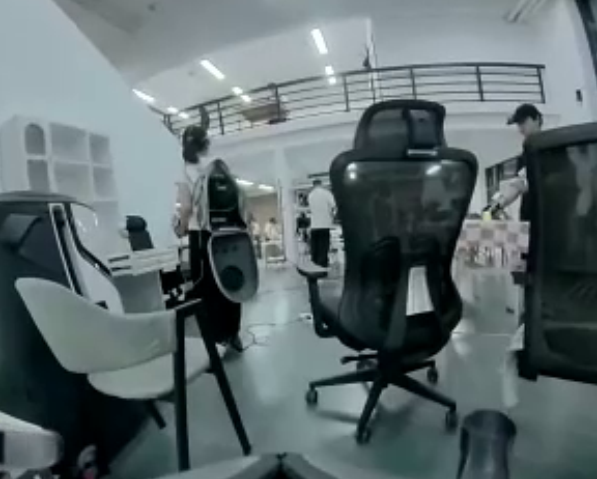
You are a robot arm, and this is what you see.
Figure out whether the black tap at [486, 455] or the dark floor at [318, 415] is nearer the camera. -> black tap
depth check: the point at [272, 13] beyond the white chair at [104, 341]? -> Yes.
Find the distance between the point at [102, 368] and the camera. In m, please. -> 0.654
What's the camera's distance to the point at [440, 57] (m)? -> 5.240
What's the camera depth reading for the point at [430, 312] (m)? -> 0.982
